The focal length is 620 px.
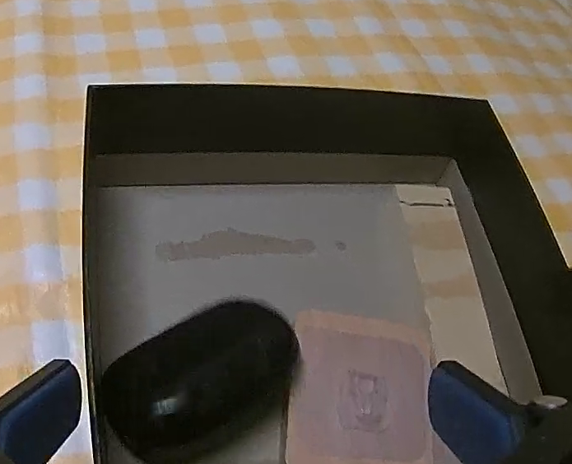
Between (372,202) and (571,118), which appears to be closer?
(372,202)

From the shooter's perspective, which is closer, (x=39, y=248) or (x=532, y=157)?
(x=39, y=248)

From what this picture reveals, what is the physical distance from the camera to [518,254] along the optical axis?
0.906 feet

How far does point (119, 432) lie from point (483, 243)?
0.196 meters

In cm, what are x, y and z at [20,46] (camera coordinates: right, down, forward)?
(-16.2, -11.4, 33.8)

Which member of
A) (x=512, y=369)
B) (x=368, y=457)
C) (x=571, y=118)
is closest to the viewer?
(x=368, y=457)

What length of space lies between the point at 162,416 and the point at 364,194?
0.170 meters

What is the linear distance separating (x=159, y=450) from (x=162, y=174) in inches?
5.46

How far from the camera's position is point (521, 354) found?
10.54 inches

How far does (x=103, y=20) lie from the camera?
371mm

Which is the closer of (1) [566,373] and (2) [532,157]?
(1) [566,373]

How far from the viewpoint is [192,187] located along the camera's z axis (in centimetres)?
30.5

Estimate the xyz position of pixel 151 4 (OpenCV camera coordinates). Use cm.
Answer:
(-9.0, -15.4, 38.9)

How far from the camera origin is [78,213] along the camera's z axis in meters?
0.286

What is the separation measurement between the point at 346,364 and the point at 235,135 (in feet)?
0.383

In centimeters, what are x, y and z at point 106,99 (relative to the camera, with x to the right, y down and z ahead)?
(-7.6, -5.6, 24.8)

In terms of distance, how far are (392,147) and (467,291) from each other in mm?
84

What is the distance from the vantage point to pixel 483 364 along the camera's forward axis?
0.269 m

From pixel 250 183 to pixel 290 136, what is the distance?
0.116 feet

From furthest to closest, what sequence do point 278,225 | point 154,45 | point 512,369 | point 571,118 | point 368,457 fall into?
point 571,118
point 154,45
point 278,225
point 512,369
point 368,457

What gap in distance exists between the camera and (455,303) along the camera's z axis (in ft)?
0.932

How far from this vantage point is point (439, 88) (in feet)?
1.316

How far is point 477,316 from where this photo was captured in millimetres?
282
